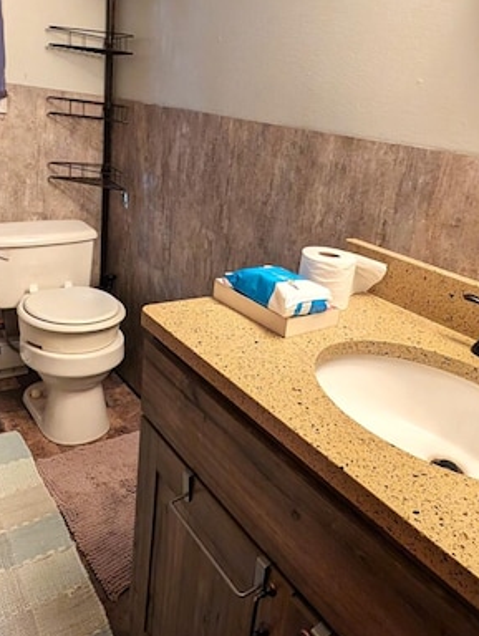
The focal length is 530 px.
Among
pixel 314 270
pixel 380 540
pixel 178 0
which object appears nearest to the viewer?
pixel 380 540

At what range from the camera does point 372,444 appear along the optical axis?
0.66 metres

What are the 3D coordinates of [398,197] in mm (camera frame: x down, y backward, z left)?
(-267, -1142, -349)

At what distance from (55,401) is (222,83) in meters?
1.24

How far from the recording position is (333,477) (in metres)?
0.62

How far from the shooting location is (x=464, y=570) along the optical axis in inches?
19.6

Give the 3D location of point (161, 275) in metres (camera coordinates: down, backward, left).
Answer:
(-0.17, -2.04, 0.29)

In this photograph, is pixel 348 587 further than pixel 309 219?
No

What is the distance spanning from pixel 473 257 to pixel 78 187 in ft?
5.76

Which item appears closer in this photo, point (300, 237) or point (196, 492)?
point (196, 492)

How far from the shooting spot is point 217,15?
155 centimetres

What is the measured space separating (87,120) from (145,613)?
1834mm

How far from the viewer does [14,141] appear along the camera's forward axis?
6.81 feet

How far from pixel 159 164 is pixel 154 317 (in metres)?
1.14

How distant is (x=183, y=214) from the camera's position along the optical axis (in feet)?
6.04

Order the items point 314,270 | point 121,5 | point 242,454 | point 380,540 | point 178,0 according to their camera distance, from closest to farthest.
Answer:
point 380,540, point 242,454, point 314,270, point 178,0, point 121,5

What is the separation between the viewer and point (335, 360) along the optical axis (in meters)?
0.95

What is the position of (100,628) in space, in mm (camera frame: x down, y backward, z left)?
(754, -1365, 338)

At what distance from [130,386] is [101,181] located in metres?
0.91

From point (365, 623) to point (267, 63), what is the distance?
4.28 ft

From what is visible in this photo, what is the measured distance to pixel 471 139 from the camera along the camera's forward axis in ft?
3.29

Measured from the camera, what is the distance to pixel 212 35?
1580 millimetres

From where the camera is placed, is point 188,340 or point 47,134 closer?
point 188,340
